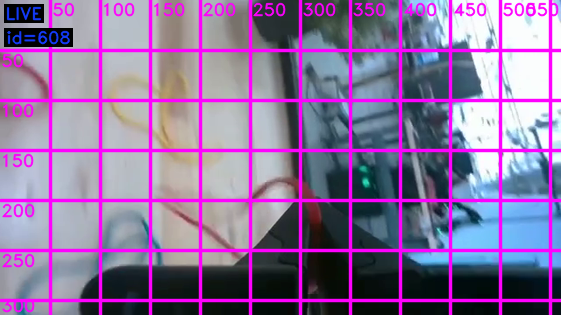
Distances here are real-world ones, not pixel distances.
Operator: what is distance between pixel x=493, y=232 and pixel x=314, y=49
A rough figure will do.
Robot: My estimate is 9 ft.
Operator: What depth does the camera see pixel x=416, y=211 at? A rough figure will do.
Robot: The camera is 9 ft from pixel x=416, y=211.
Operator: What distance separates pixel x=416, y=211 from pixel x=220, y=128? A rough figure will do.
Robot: They're about 9 ft apart.
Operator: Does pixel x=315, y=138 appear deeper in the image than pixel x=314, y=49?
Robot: no
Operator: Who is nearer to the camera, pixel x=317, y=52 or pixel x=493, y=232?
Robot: Pixel x=493, y=232 is nearer the lens.
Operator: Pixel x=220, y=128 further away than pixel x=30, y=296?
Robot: yes
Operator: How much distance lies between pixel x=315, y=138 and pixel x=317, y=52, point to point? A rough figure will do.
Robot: Roughly 4 ft.
